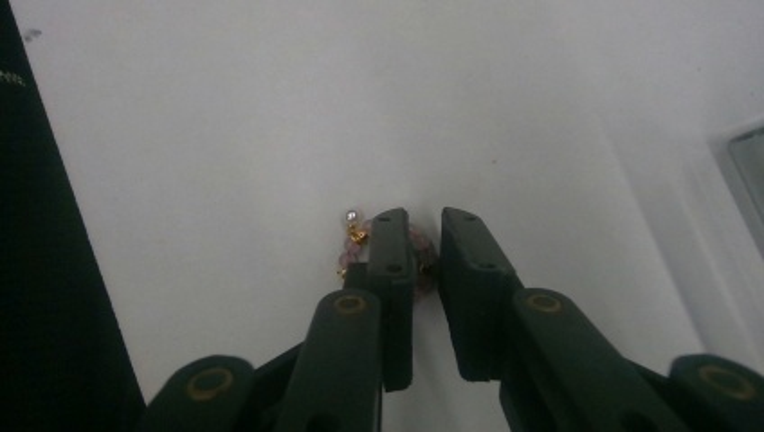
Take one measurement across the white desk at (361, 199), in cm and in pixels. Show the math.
Physical size ≈ 19.0 cm
Edge pixels: (78, 199), (732, 199)
Size in the image = 732 − 78 = 654 px
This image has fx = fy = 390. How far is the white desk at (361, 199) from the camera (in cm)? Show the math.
Depth = focal length × physical size / size in the image = 390 × 19.0 / 654 = 11.3 cm
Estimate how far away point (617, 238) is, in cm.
11.2
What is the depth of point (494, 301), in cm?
7.1
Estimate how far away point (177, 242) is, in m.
0.112
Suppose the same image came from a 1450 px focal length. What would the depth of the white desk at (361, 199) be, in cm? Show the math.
Depth = focal length × physical size / size in the image = 1450 × 19.0 / 654 = 42.1 cm
